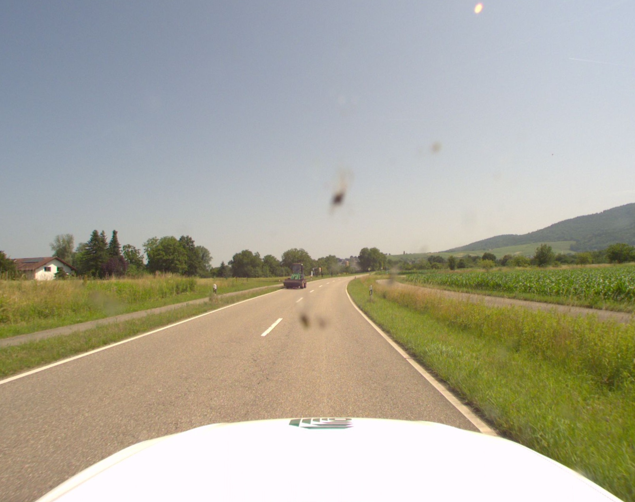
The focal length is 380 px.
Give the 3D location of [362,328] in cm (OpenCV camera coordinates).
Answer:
(132, 228, 1120)

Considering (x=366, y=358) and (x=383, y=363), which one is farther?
(x=366, y=358)

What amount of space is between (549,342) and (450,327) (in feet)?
11.0

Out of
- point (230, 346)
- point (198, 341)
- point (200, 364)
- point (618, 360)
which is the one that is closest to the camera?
point (618, 360)

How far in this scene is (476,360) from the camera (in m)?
5.93

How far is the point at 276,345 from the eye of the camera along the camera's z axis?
27.9 feet

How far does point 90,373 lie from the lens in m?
5.99

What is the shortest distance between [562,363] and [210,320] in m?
10.3

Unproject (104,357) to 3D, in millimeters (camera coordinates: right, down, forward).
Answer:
(-3964, 1964, 6992)

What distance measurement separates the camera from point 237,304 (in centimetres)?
1991

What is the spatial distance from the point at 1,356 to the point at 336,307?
13121 mm

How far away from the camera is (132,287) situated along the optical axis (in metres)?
22.5

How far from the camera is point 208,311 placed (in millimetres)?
15938

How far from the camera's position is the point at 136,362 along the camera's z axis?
677cm

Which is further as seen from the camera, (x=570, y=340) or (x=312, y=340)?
(x=312, y=340)

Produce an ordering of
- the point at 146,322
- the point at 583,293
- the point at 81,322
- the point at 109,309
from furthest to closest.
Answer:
the point at 109,309 → the point at 583,293 → the point at 81,322 → the point at 146,322

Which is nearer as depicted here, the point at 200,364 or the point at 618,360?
the point at 618,360

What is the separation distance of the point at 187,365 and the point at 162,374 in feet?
1.99

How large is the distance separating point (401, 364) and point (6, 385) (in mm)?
5969

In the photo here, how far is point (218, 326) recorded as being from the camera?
11.6 meters

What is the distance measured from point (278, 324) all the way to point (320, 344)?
379 cm

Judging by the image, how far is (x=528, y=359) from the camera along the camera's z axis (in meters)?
6.32

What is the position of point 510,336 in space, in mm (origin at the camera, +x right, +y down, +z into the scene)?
(3846, 1687, 7582)
